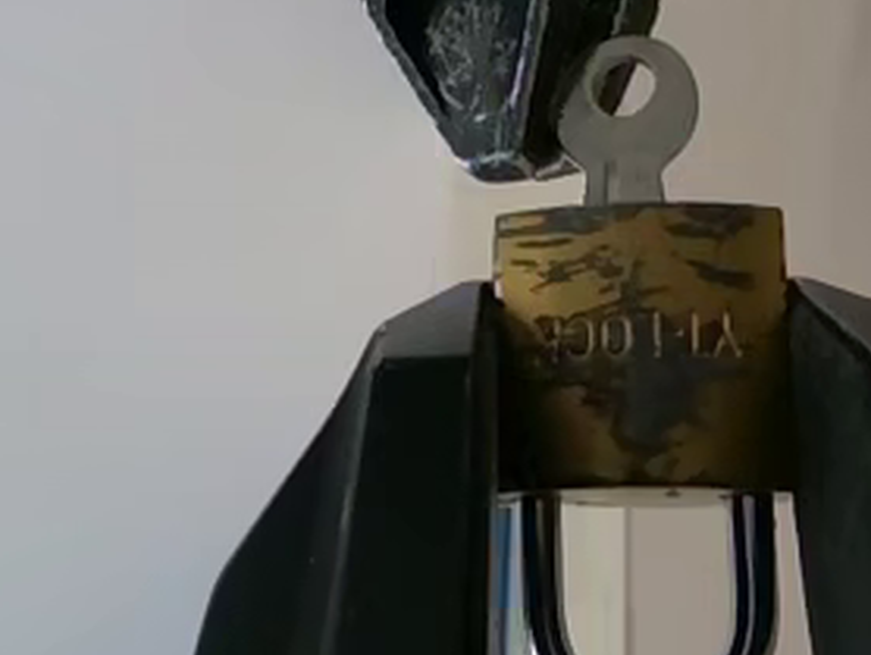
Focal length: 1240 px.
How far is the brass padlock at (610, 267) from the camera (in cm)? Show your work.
Actual span ≈ 2.2 cm
Edges: (496, 270), (781, 264)
Span in pixels = √((781 − 496)² + (270 − 264)²) = 285 px
Depth = focal length × actual span / span in pixels = 1240 × 2.2 / 285 = 9.6 cm
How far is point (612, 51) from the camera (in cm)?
10.2
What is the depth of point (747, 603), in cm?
9.9
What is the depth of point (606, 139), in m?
0.103
